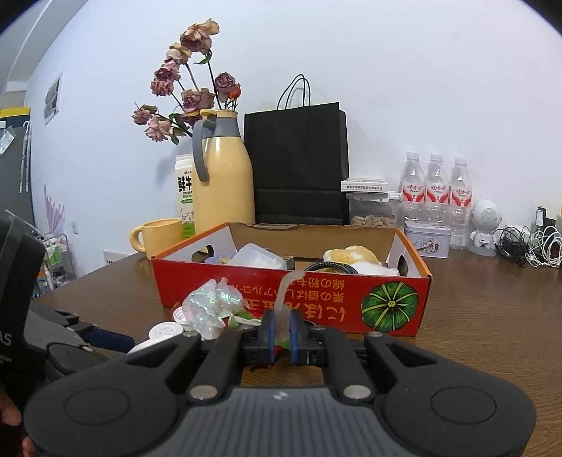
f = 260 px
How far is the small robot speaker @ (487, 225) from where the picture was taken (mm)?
Approximately 479 mm

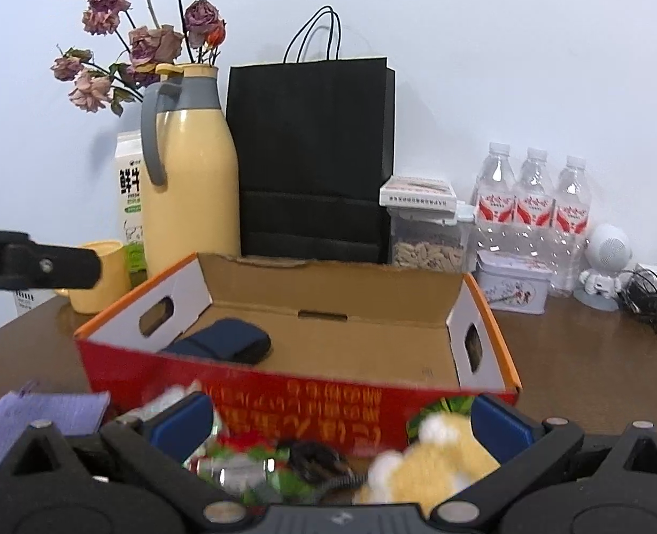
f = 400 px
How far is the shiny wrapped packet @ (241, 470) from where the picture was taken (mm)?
Approximately 198 mm

